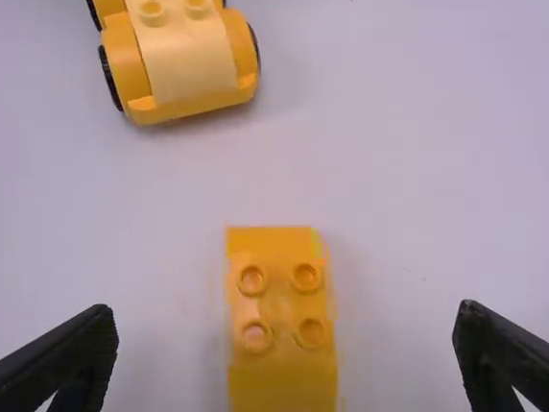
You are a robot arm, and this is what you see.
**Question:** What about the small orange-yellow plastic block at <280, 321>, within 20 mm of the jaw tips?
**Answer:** Yes

